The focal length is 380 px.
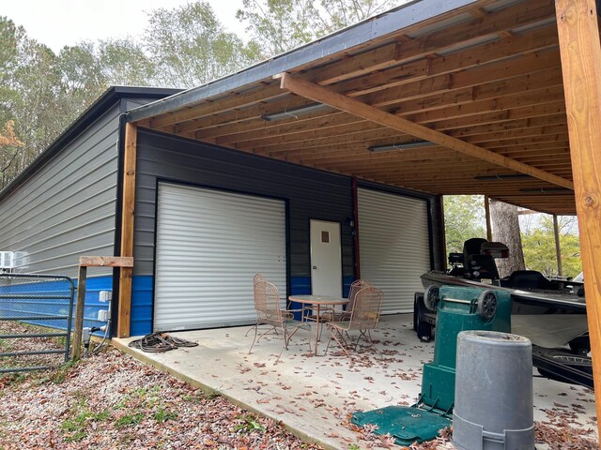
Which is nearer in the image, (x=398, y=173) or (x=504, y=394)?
(x=504, y=394)

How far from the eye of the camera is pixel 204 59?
17.5 metres

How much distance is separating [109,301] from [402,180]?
6413mm

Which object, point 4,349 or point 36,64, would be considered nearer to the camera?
point 4,349

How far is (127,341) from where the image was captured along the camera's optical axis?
15.5 feet

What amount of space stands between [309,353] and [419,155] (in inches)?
152

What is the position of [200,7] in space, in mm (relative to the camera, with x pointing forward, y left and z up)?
(17031, 4497, 9776)

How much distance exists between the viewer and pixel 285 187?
7066mm

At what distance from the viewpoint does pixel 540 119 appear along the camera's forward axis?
4645 millimetres

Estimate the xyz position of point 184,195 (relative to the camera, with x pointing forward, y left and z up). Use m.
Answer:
(5.83, 1.79, 0.46)

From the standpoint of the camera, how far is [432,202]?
10.2 m

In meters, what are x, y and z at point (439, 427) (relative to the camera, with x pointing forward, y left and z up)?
(2.33, -0.86, -1.25)

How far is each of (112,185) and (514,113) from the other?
210 inches

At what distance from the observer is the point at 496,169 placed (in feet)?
23.2

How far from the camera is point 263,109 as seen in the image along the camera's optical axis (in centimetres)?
478

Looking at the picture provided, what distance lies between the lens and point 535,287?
17.5 feet

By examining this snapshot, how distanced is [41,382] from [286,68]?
421 cm

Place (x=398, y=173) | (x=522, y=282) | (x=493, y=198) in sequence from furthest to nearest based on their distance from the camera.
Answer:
(x=493, y=198) > (x=398, y=173) > (x=522, y=282)

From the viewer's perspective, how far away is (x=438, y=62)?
3.36m

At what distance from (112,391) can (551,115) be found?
561 cm

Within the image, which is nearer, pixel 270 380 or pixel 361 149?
pixel 270 380

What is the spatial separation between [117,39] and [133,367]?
65.0 ft

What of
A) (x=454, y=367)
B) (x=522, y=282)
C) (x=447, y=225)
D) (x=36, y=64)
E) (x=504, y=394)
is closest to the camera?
(x=504, y=394)
